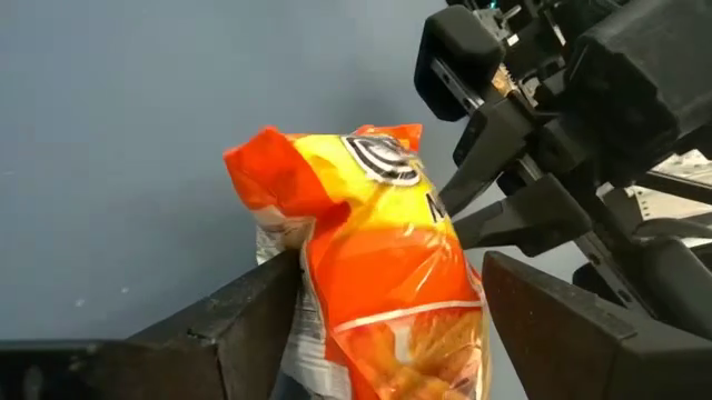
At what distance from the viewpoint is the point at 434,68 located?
0.642 ft

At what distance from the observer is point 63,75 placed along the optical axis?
99mm

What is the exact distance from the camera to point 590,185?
0.158 meters

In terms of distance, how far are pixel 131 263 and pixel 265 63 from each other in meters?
0.109

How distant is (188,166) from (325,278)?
6.2 centimetres

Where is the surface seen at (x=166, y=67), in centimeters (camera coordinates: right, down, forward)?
(-6.7, -4.8, 12.5)

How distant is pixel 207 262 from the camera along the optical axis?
109mm

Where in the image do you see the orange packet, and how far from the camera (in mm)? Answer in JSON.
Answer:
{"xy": [367, 267], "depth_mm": 91}

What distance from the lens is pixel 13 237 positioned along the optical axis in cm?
7.9

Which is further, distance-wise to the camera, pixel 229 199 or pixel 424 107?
pixel 424 107

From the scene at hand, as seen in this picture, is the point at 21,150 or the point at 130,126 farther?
the point at 130,126

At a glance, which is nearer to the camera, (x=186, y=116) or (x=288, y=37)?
(x=186, y=116)

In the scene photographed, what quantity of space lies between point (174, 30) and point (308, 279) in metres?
0.109

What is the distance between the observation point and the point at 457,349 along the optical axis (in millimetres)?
94

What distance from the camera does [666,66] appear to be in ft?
0.387

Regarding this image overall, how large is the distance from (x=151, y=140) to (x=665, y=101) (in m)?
0.165

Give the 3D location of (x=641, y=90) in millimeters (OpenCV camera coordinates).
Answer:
(95, -38, 120)

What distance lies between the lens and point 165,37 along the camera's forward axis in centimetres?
13.0
